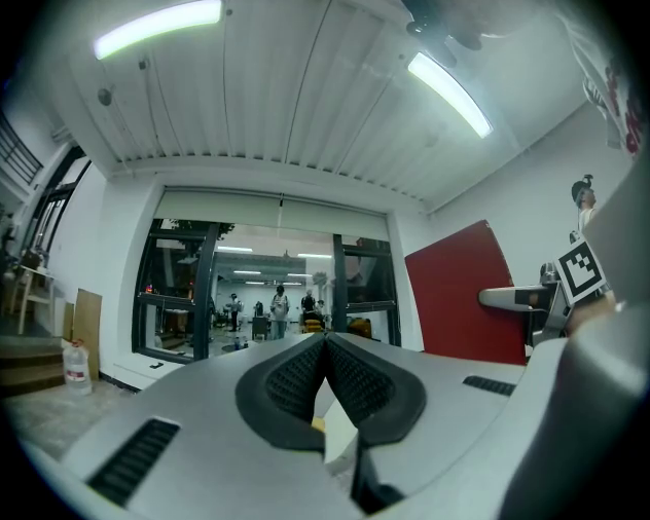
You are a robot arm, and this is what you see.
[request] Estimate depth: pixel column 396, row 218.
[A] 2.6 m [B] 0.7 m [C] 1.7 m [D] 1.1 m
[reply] A
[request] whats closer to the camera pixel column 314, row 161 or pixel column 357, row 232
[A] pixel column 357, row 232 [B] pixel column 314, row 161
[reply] B
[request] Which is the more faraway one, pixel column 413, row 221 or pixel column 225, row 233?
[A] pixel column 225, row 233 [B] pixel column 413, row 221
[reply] B
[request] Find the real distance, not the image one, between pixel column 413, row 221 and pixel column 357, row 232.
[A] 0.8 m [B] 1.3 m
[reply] B
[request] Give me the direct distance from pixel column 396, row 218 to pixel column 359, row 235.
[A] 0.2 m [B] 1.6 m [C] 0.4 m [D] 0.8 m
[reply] D
